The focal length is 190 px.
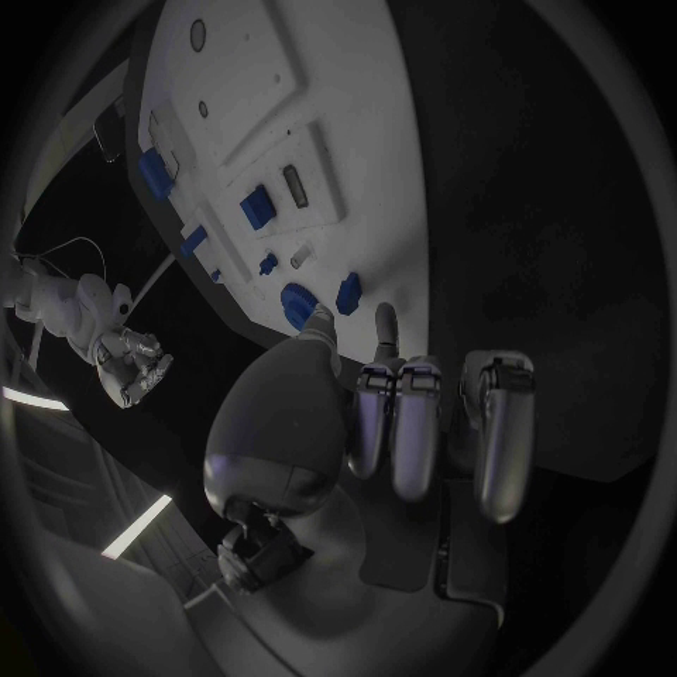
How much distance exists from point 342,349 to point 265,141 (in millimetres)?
195

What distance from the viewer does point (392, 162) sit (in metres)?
0.079

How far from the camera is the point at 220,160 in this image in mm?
112

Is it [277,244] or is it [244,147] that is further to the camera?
[277,244]

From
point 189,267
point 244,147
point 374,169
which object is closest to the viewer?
point 374,169

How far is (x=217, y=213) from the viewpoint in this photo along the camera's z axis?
18.0 centimetres

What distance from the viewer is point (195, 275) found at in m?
0.450

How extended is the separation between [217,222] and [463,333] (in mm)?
276

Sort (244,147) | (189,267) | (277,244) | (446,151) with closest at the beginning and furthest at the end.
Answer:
(446,151) → (244,147) → (277,244) → (189,267)

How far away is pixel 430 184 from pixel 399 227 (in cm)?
2.8

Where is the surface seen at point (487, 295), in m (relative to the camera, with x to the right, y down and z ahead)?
(0.095, -0.023, 0.101)

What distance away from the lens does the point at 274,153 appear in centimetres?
9.4

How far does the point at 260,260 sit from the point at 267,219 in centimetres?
8.9

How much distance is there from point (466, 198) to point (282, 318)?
260mm

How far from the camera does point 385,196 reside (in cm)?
9.4

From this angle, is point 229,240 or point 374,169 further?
point 229,240

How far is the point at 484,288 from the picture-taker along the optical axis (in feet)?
0.328

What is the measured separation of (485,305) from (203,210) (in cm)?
28.6

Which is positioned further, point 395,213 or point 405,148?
point 395,213

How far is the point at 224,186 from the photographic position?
14.7cm

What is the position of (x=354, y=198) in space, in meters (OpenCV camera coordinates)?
(0.008, -0.069, 0.103)

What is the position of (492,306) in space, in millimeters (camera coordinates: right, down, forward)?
(102, -18, 103)

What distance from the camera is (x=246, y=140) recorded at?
0.095m
